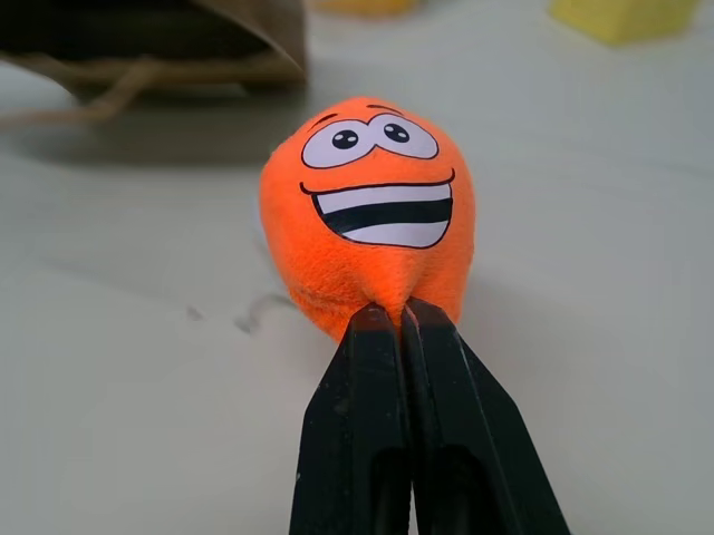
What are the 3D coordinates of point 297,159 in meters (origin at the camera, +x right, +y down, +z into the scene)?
(-0.015, -0.030, 0.125)

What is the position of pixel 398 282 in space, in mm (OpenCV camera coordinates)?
(11, 3, 100)

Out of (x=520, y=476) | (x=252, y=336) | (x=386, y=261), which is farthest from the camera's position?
(x=252, y=336)

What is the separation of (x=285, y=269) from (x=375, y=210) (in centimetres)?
3.0

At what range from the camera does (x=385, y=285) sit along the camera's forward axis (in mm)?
99

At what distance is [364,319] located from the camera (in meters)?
0.09

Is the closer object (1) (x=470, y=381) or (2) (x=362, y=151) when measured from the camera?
(1) (x=470, y=381)

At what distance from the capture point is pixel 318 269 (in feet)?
0.36

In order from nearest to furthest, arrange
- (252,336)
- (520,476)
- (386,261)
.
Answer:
(520,476)
(386,261)
(252,336)

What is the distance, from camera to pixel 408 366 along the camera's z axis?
74 mm

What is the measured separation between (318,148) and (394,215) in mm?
32

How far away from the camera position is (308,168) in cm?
12.1

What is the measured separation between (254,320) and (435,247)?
0.362ft

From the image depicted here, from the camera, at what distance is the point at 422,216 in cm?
11.2

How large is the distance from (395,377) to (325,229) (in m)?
0.05

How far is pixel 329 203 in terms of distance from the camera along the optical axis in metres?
0.11

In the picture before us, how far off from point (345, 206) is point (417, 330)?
4.5 centimetres

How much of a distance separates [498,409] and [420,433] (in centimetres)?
1.2

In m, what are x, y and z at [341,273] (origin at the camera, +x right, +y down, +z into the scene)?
(-0.002, 0.002, 0.107)

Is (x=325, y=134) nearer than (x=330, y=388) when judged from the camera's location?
No

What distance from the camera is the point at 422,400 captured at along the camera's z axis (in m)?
0.07

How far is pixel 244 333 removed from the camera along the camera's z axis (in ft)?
0.63

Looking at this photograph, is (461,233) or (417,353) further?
(461,233)
